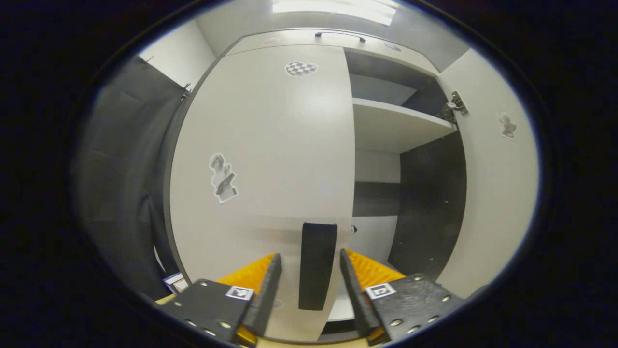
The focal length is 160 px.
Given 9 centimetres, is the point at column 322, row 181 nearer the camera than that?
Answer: Nope.
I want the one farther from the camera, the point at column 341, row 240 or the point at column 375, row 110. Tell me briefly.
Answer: It would be the point at column 375, row 110.
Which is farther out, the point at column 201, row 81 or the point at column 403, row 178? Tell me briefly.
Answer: The point at column 403, row 178 lies farther out.
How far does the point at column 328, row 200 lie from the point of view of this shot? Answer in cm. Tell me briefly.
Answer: Looks like 16.5 centimetres.
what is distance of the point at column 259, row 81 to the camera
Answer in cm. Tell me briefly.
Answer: Roughly 18.0 centimetres.
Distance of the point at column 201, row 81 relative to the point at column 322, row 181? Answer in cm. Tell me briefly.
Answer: It's about 30.5 centimetres.
